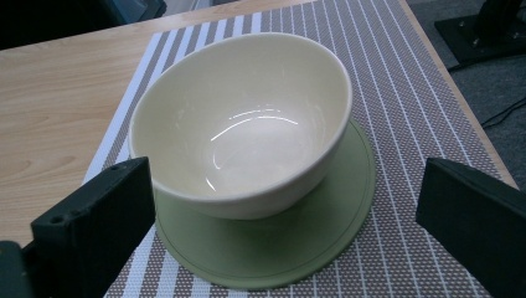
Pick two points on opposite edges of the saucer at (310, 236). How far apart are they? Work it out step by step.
Physical size: about 13.3 cm
Edges: (174, 255), (373, 183)
Size in the image = sqrt((373 - 174)^2 + (255 - 183)^2) = 212 px
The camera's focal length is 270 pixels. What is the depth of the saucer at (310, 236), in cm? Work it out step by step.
Distance from the camera = focal length * physical size / size in the image = 270 * 13.3 / 212 = 16.9 cm
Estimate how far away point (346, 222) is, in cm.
15.8
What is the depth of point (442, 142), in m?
0.181
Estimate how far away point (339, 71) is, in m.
0.143
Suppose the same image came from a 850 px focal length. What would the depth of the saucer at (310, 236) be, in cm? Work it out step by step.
Distance from the camera = focal length * physical size / size in the image = 850 * 13.3 / 212 = 53.3 cm
